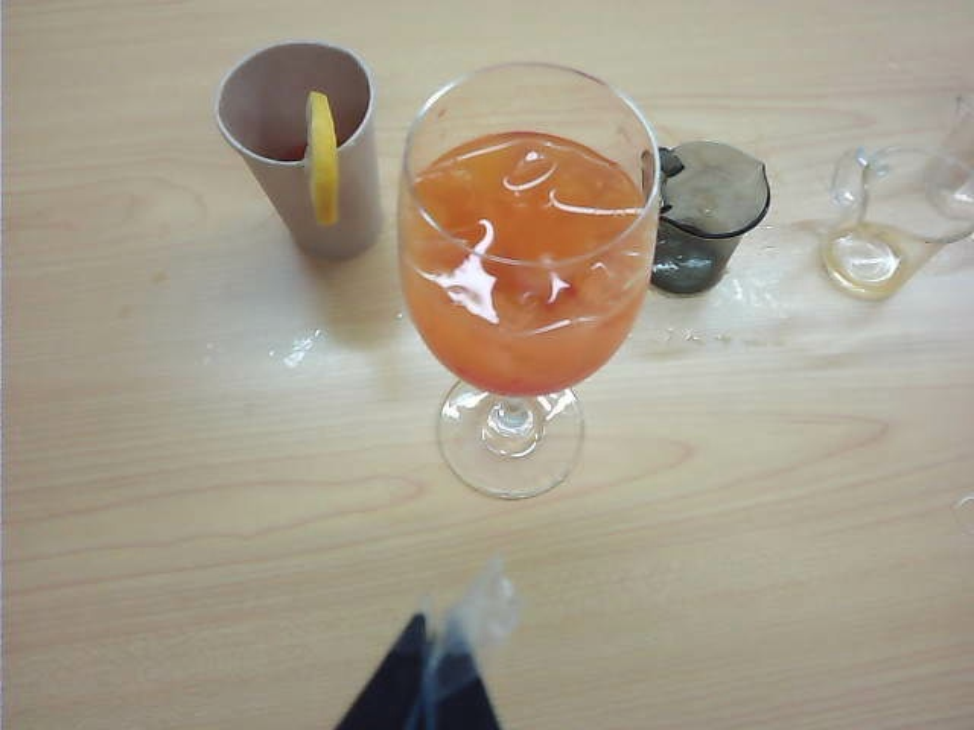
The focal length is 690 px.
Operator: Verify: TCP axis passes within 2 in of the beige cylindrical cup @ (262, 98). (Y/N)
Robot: N
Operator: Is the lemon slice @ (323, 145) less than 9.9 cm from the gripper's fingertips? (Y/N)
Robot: N
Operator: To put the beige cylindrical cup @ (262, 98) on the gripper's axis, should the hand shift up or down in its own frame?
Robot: It's up.
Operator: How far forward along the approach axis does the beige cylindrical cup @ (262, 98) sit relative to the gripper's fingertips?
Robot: 29.9 cm ahead.
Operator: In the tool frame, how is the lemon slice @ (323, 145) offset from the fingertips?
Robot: The gripper should go 6.3 cm to the left, 2.3 cm up and 22.0 cm forward.
